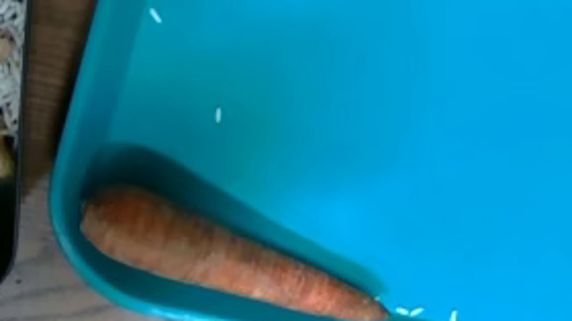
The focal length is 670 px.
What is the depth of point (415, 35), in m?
0.25
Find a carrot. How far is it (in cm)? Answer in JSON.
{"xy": [223, 256], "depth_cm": 23.9}
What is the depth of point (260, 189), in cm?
25.9
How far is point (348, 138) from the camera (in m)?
0.26
